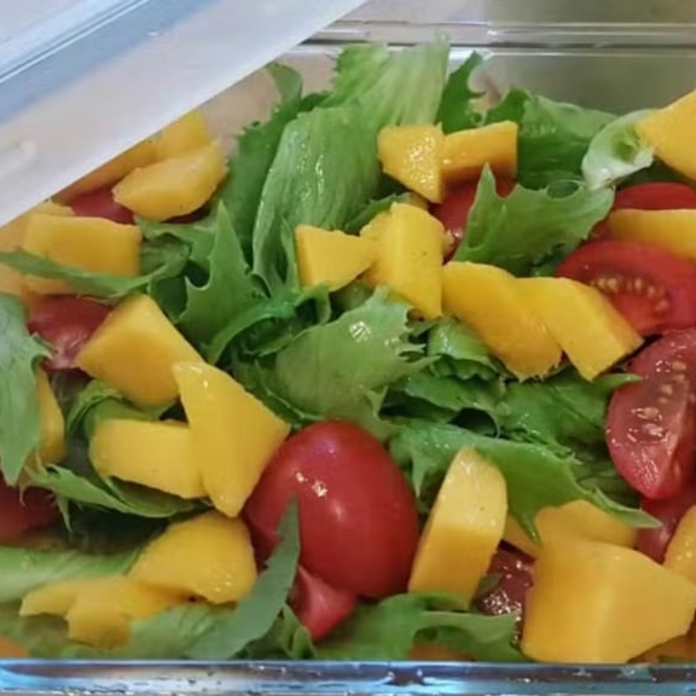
### need distance the salad near column 457, row 395 to the dark green leaf near column 529, row 222
Round it.
Approx. 0.04 meters

### Camera-to-dark green leaf near column 529, row 222 range? Round it.
Approx. 0.40 meters

### In this picture, how far from the camera is the green lettuce leaf near column 515, row 465? Round it.
Approx. 0.37 meters

### Can you tell how far the salad is from the camera? Round it.
Approx. 0.39 meters

### Find the distance between the red cherry tomato half near column 341, row 508 and the camera. Round it.
Approx. 0.36 meters

### What's the as-the-crow-flies distance from the red cherry tomato half near column 341, row 508 to the yellow mango chunk near column 603, row 604? Round it.
Approx. 0.05 meters

### Estimate the distance that separates the spot at column 196, row 398 and the green lettuce leaf near column 515, row 465. Round it.
Approx. 0.06 meters

### Any idea how far the spot at column 139, row 503 is from the spot at column 116, row 525? Round it.
Approx. 0.01 meters

